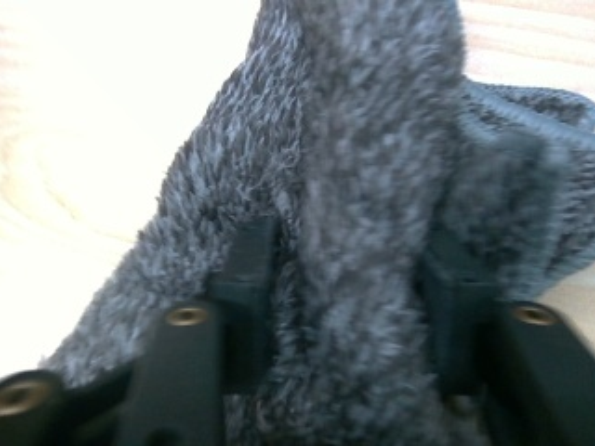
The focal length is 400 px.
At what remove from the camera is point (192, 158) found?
0.10 metres

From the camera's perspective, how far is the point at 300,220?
0.09 m

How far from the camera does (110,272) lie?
12.1 centimetres

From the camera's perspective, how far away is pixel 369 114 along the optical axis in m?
0.08

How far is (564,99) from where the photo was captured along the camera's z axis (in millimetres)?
99

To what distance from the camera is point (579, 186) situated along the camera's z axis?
8.6 centimetres

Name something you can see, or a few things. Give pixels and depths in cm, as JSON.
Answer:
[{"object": "cloth", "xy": [365, 231], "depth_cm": 8.5}]

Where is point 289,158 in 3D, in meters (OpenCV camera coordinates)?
(-0.002, -0.015, 0.095)

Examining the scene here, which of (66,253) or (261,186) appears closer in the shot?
(261,186)

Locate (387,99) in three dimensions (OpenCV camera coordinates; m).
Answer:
(0.019, -0.025, 0.083)

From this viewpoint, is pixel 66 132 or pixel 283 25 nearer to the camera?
pixel 283 25

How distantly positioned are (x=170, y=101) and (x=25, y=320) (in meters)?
0.08

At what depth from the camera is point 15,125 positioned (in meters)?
0.14

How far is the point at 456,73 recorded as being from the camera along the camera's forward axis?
0.09 metres

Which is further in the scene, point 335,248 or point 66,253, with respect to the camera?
point 66,253

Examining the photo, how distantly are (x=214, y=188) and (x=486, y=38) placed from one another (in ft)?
0.34

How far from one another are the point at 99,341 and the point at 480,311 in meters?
0.08
